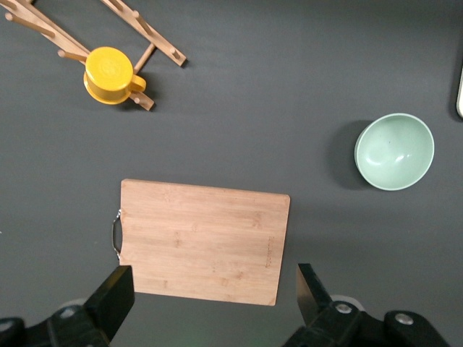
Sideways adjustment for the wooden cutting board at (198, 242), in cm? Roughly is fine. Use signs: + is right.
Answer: -6
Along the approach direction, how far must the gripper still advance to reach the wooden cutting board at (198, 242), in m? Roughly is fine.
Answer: 0.40
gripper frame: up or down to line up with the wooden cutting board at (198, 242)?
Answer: down
